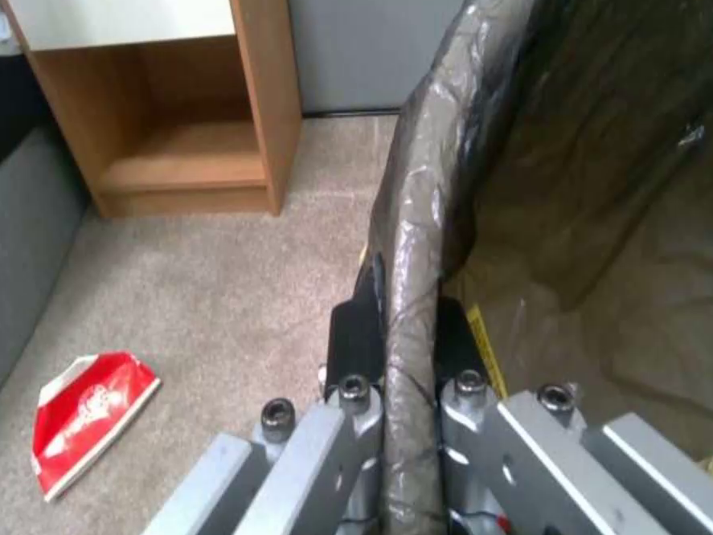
camera-to-point at column 394, row 22 distance:
36 in
camera-to-red-and-white carton at column 88, row 415 distance:
22 in
camera-to-point at column 416, row 42 distance:
37 in
camera-to-point at column 18, row 510 distance:
20 in
camera-to-point at column 350, row 251 distance:
30 in
camera-to-point at column 261, row 30 distance:
29 in
the point at column 342, row 181 distance to camera:
35 in
